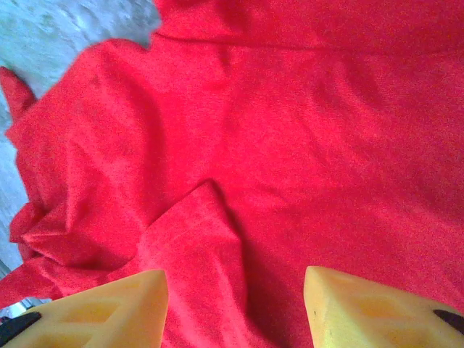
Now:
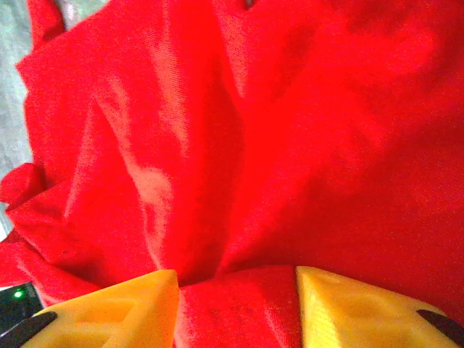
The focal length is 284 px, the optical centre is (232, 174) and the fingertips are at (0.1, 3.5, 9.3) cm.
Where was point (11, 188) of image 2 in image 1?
[19, 224]
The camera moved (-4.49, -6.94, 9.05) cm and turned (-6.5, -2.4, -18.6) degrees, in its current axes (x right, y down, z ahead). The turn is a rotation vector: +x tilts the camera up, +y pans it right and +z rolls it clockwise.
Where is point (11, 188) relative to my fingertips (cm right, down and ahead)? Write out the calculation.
Same point in image 1: (19, 224)
Lens distortion: small
Corrected for the turn = (19, 224) rotated by (6.5, 2.4, 18.6) degrees = (37, 125)
Parallax in y = 125 - 188 = -63 px
Pixels from centre = 125 - 174 = -49 px
Depth = (focal length * move down - pixels from centre * move ahead) / parallax = (284 * (-6.94) - (-49) * 9.05) / (-63) = (-1970.96 - (-443.45)) / (-63) = -1527.51 / (-63) = 24.2 cm
Right of the camera ~ -19.1 cm
Down from the camera ~ 1.3 cm
Offset = (right, down, depth) - fingertips = (-19.1, 1.3, 24.2) - (0.1, 3.5, 9.3) = (-19.2, -2.2, 14.9) cm
Between the fingers? no
